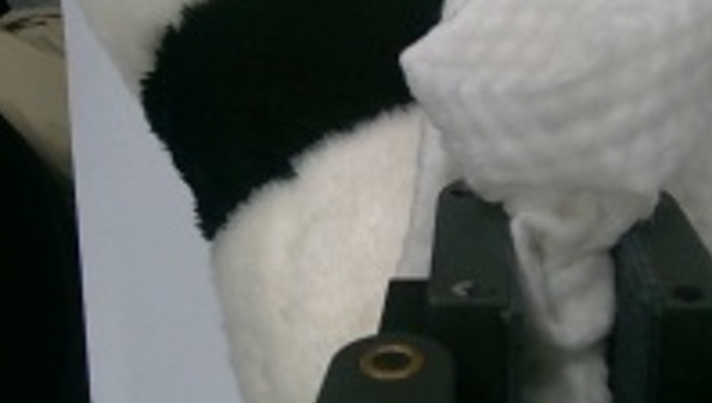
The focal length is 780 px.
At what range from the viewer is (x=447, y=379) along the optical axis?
68 mm

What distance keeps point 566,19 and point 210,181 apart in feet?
0.274

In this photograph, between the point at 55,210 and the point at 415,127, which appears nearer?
the point at 415,127

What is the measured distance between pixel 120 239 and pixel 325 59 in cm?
13.5

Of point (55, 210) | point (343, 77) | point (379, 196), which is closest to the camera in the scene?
point (379, 196)

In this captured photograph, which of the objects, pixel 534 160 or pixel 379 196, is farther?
pixel 379 196

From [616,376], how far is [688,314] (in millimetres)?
18

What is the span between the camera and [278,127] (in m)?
0.143

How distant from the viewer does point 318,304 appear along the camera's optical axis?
0.386 ft

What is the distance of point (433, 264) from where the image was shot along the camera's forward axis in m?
0.083

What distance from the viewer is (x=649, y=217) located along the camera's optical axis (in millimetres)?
89

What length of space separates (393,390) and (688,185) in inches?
2.13

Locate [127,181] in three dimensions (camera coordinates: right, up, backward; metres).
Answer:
(-0.071, 0.006, -0.261)

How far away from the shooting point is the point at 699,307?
2.80 inches

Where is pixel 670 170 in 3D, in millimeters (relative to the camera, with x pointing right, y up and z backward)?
(36, 3, -85)

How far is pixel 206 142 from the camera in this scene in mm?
150

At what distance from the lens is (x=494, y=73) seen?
8.5 centimetres

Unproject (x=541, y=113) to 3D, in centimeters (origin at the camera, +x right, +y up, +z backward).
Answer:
(2.0, 1.0, -8.3)

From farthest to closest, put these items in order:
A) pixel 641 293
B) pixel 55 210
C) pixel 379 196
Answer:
pixel 55 210, pixel 379 196, pixel 641 293

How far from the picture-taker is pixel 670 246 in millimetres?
83

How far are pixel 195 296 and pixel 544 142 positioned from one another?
172 millimetres

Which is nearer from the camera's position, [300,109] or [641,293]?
[641,293]

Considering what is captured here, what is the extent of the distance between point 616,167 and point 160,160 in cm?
20.1
